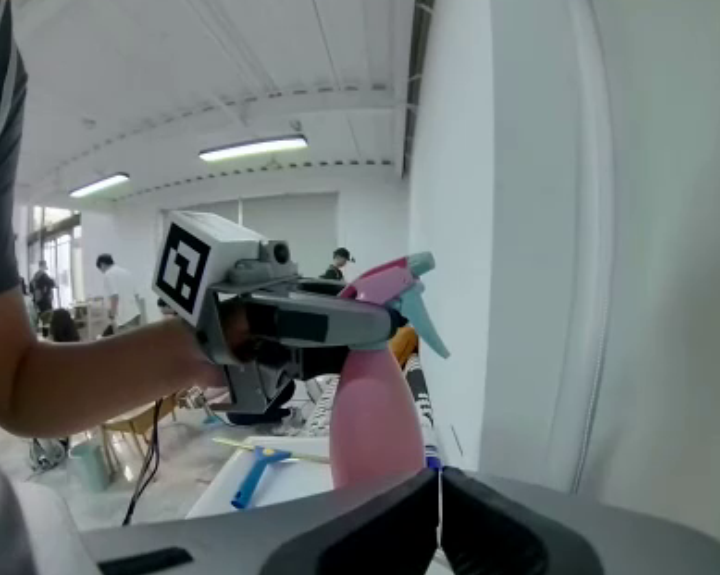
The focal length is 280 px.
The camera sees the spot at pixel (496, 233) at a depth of 34.9 cm.
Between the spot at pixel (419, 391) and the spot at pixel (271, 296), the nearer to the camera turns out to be the spot at pixel (271, 296).
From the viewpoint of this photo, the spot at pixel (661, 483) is 15.4 cm away.
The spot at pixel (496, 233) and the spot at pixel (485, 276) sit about 6.5 cm from each other.
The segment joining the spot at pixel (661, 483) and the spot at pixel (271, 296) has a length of 47.1 cm.
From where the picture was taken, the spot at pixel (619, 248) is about 29.2 cm away.
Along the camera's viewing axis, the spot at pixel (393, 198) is 377.0 cm out.
